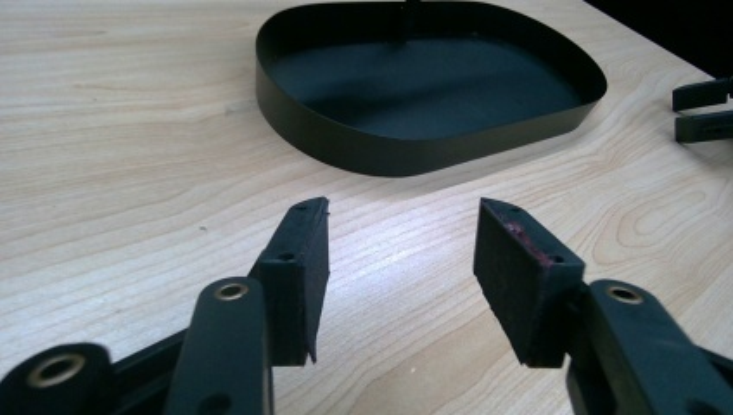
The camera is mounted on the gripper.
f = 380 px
**Question:** Does this frame include the tray? Reply YES or NO.
**Answer:** YES

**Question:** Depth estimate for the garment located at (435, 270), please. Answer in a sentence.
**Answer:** This photo doesn't show any garment.

